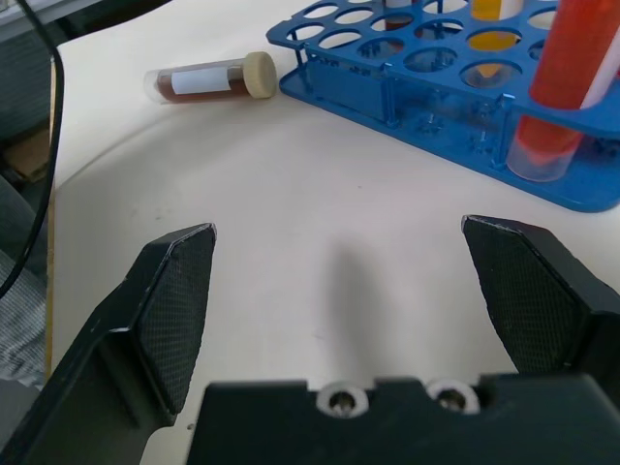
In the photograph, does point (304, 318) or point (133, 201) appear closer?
point (304, 318)

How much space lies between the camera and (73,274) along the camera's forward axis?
8.75 inches

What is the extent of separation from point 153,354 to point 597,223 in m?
0.18

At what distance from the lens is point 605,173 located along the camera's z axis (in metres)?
0.17

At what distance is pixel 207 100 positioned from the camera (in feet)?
1.02

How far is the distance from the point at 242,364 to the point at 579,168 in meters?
0.18

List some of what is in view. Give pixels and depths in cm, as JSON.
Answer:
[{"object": "brown tube", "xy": [208, 79], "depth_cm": 28.6}]

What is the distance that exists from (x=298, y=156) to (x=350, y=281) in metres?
0.10

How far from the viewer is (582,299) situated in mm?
62

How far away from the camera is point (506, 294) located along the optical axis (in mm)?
84

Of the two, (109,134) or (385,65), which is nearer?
(385,65)

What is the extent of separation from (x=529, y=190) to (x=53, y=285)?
262 millimetres

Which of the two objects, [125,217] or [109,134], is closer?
[125,217]

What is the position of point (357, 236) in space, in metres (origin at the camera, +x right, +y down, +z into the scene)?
(0.025, 0.003, 0.187)

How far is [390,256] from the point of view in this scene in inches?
6.89

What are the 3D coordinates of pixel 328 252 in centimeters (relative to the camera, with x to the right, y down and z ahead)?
(1.1, 1.0, 18.5)

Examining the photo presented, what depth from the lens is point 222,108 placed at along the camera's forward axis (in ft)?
0.98

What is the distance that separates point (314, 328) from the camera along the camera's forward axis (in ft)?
0.52
